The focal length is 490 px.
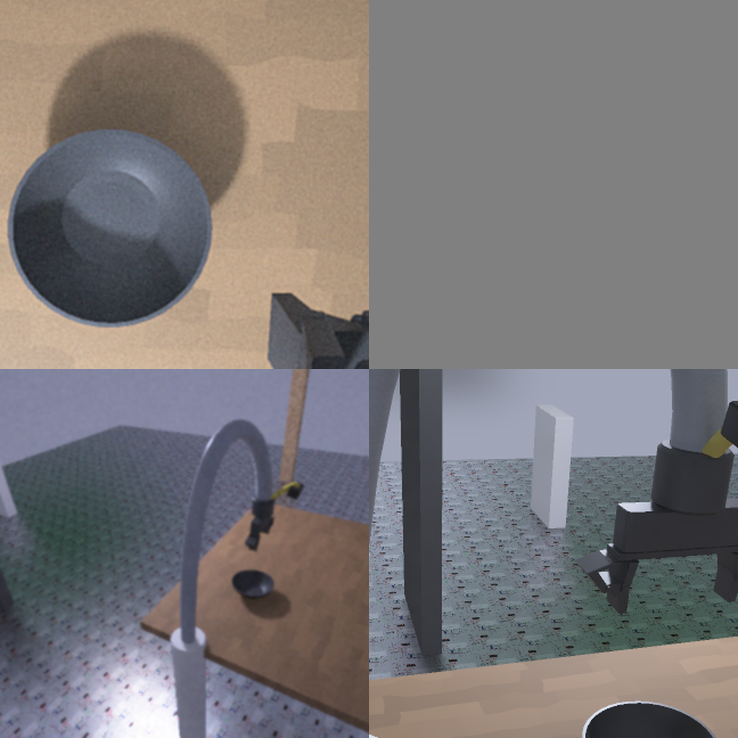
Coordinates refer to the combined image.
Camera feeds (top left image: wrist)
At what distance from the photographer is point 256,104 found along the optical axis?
343 millimetres

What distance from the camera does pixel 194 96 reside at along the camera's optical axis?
0.337 metres

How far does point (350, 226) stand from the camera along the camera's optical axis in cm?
36.8

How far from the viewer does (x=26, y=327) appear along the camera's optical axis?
1.141ft

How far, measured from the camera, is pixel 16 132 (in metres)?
0.324

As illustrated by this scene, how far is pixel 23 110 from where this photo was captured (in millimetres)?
322

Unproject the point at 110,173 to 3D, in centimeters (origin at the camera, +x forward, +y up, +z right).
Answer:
(33.3, 0.8, -5.1)

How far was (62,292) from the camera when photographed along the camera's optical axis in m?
0.319

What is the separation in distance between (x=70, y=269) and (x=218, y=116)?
14.6 centimetres

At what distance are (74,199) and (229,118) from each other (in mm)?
120

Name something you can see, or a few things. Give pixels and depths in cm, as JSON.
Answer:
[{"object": "bowl", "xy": [110, 228], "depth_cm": 34.0}]

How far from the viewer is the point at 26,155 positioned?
0.327m

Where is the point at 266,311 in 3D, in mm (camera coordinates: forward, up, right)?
(371, -94, 60)
